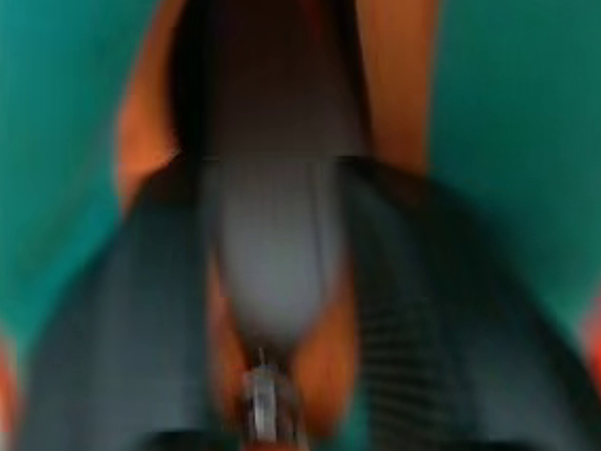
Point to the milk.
no milk in this image
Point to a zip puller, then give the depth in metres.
(x=268, y=399), 0.096 m
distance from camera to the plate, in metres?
no plate in view
